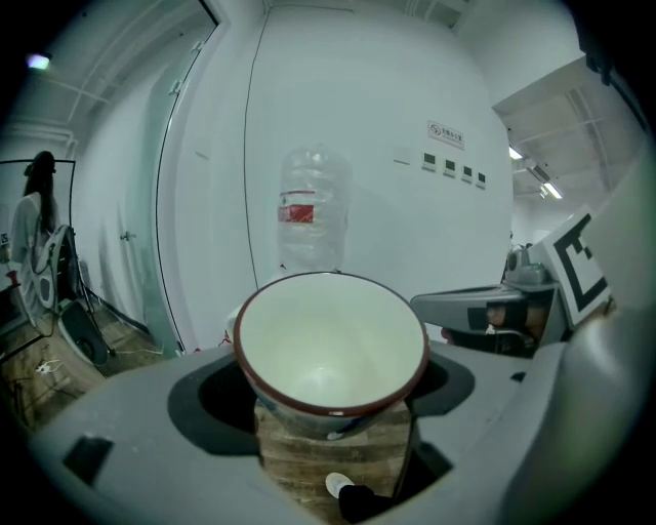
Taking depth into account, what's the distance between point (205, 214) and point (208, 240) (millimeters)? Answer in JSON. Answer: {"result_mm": 134}
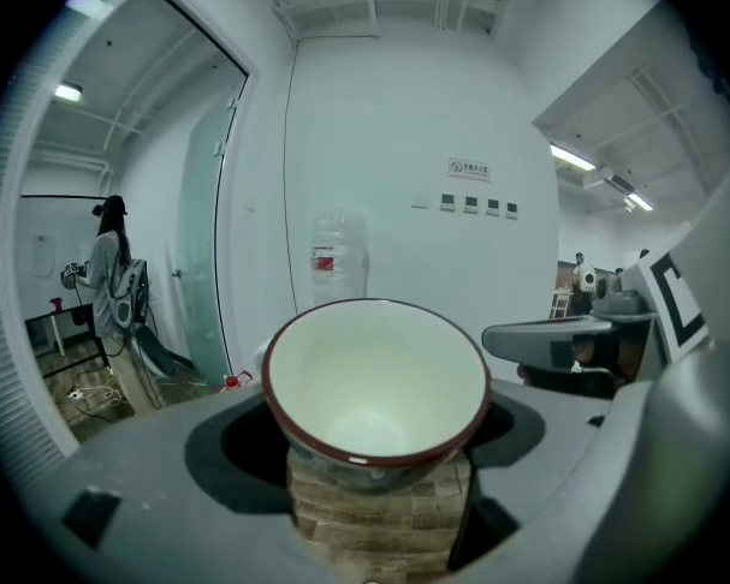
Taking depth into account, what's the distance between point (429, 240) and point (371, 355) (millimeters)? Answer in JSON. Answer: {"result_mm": 956}
